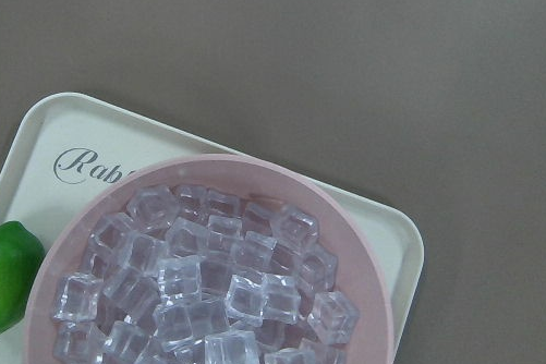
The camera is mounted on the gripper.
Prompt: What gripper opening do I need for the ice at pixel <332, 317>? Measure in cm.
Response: About 2.6 cm.

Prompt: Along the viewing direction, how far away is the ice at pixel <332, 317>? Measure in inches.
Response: About 12.2 in.

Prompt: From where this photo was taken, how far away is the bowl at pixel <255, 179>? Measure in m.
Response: About 0.306 m.

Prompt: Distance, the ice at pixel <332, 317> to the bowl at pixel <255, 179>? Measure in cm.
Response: About 9.8 cm.

